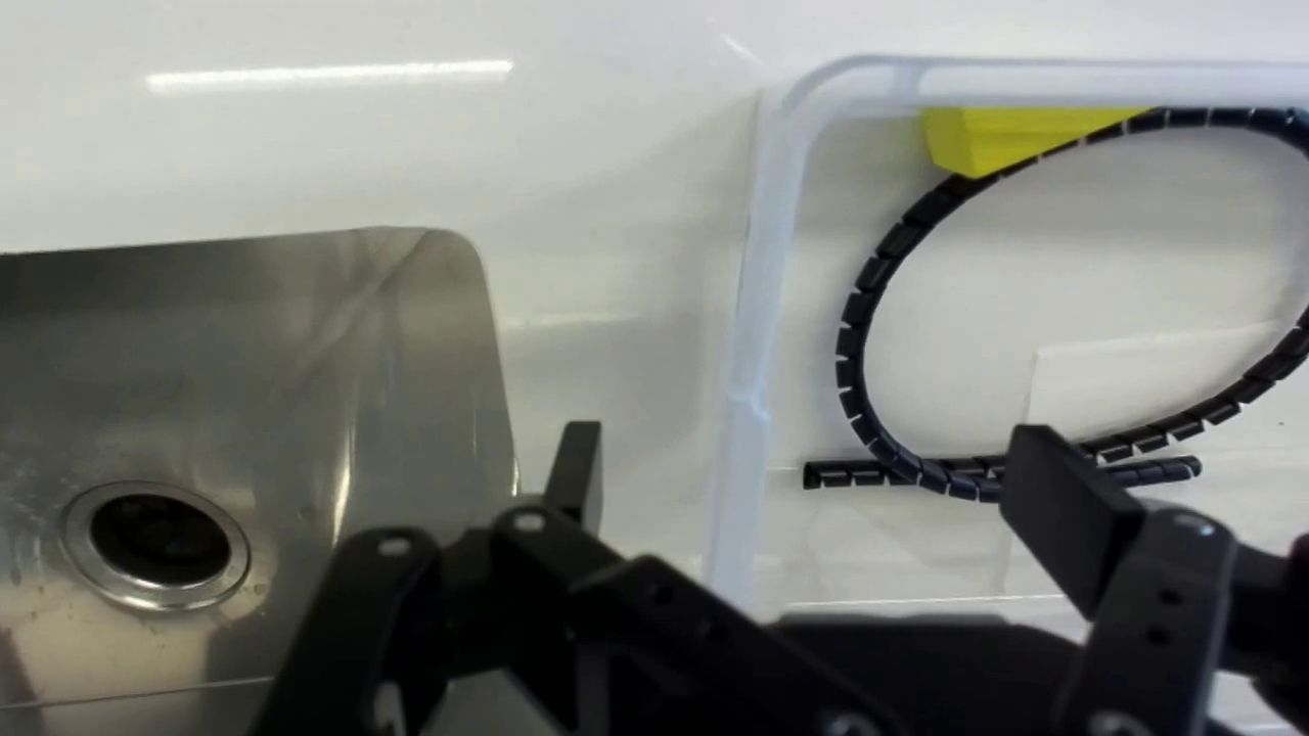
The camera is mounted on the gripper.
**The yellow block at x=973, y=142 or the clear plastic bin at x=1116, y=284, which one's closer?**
The closer one is the yellow block.

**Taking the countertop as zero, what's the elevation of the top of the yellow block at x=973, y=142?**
It reaches 3.8 cm.

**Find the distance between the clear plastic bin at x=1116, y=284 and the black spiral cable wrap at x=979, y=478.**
Best guess: 8.8 cm.

